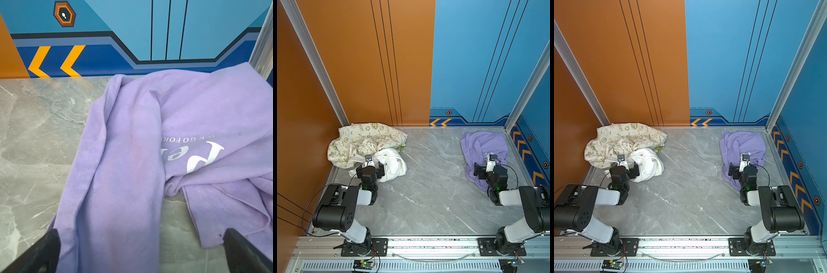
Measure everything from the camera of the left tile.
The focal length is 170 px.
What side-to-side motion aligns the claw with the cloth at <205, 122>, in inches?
Right by 3.6 inches.

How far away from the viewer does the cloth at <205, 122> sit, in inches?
9.2 inches.

